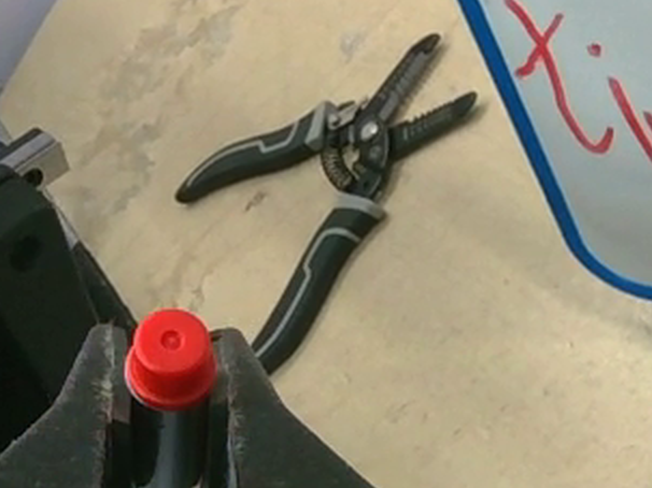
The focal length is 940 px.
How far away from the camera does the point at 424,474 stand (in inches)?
13.54

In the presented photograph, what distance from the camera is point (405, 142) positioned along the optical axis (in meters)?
0.399

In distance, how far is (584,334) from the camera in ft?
1.065

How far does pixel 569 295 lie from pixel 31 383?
0.200 m

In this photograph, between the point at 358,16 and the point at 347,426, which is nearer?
the point at 347,426

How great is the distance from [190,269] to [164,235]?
36mm

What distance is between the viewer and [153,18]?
1.934ft

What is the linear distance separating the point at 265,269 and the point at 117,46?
0.250 meters

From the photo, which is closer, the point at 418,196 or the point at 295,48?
the point at 418,196

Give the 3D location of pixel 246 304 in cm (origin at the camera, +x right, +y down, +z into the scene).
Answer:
(-3.9, 2.8, 43.9)

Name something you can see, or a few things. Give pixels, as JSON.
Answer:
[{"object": "marker", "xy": [166, 450]}]

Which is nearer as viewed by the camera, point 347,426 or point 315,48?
point 347,426

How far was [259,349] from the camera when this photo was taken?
405 millimetres

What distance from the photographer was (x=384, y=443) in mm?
361

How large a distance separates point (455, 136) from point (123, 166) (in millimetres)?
237

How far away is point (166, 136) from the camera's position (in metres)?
0.530

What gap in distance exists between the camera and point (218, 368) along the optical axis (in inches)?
4.68

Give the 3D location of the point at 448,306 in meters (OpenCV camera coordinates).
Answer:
(0.044, 0.024, 0.363)
